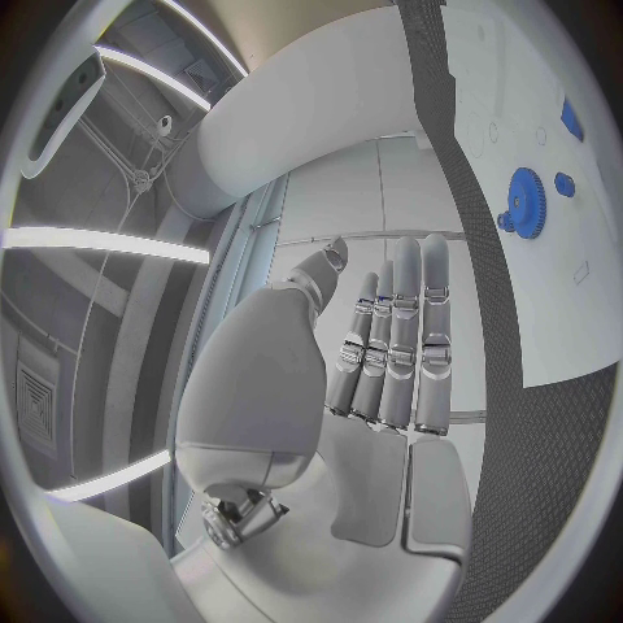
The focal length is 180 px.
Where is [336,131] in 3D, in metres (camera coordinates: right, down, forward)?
(0.157, -1.046, 1.025)

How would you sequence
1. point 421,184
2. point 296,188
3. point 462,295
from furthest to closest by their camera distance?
point 296,188 > point 421,184 > point 462,295

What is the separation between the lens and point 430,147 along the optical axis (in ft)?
3.773

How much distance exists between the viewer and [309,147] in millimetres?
1148

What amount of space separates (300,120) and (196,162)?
0.953 metres

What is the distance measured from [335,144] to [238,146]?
0.764 m

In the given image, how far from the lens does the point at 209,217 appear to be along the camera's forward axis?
5.677 feet

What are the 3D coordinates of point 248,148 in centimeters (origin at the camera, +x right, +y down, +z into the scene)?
(-52.8, -103.8, 112.0)

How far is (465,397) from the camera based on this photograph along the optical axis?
676 millimetres

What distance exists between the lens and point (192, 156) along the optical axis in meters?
1.091

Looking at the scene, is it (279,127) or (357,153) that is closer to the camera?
(279,127)

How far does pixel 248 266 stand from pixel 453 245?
1992 mm

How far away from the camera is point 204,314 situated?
1587mm

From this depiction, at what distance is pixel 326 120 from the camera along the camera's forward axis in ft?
3.107

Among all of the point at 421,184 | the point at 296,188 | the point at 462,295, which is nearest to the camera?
the point at 462,295

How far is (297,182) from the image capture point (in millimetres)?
1631

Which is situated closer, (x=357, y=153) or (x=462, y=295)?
(x=462, y=295)

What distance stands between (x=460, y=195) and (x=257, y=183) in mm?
1617

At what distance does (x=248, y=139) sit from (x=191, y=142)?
564 millimetres

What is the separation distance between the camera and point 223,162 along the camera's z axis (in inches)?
46.63

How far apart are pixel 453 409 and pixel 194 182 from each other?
7.791 feet

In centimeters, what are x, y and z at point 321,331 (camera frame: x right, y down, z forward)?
(3.6, 9.3, 104.5)

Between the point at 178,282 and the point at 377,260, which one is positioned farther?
the point at 178,282
